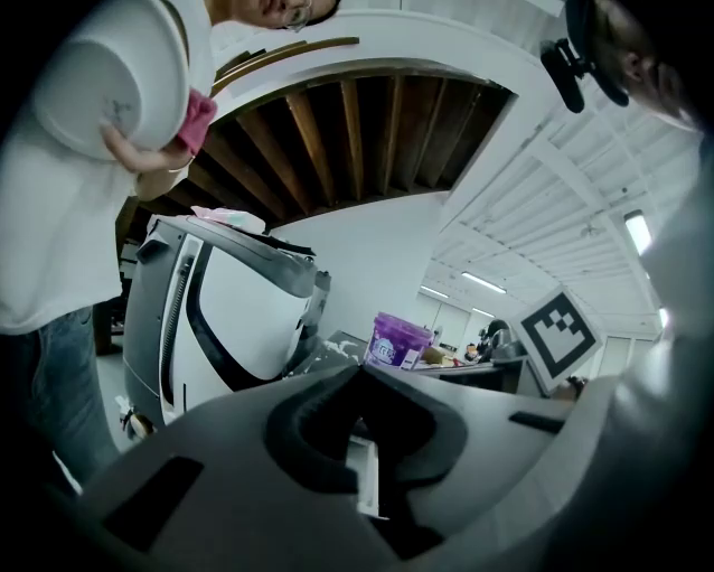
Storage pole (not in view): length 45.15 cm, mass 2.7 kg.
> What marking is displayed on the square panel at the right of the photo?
It bears a black and white pattern of blocky squares, like a fiducial marker.
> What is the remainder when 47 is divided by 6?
5
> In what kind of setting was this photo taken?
An indoor workspace
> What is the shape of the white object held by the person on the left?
Round
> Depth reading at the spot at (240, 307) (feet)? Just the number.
1.3
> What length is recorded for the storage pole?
45.15 cm
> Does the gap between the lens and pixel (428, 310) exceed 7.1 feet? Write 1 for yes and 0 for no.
1
